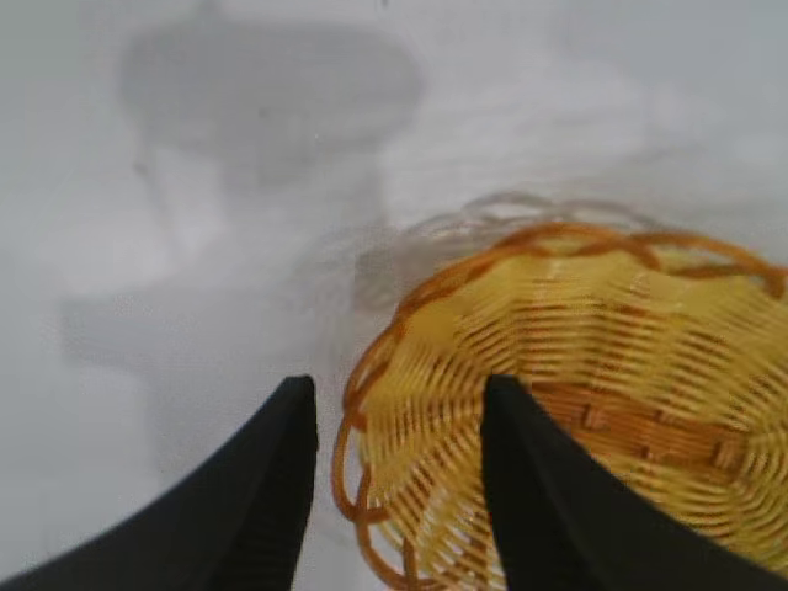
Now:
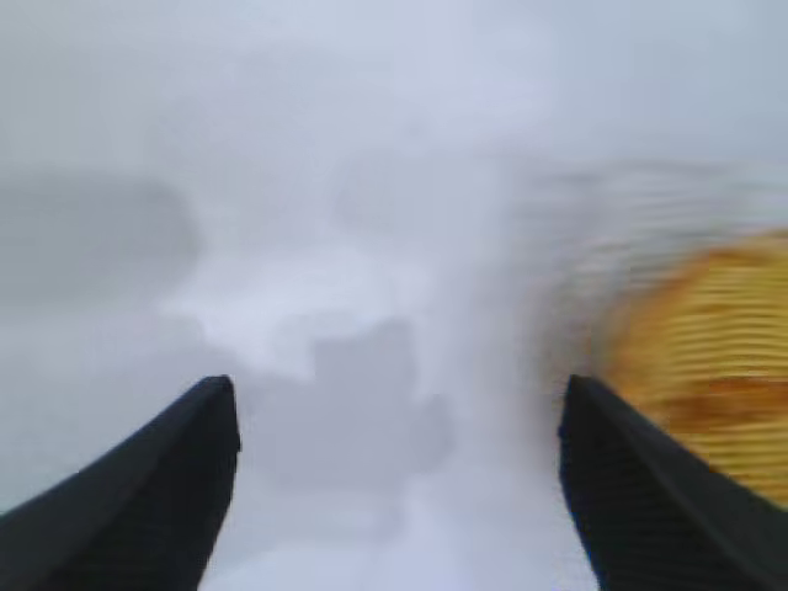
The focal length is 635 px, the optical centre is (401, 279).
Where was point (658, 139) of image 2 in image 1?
out of view
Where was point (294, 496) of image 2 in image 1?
out of view
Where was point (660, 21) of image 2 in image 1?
out of view
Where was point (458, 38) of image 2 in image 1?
out of view
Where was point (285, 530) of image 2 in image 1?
out of view
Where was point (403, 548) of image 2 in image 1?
out of view
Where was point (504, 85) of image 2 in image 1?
out of view
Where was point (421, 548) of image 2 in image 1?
out of view
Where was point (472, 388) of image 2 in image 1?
out of view
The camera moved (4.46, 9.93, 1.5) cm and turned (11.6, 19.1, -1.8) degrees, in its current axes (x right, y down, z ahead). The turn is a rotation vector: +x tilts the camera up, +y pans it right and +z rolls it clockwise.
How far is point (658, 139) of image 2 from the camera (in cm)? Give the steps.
Match in image 1: out of view, so can't triangulate
Depth ≈ 22.9 cm
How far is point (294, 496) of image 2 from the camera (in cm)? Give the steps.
Match in image 1: out of view, so can't triangulate
Depth ≈ 18.1 cm
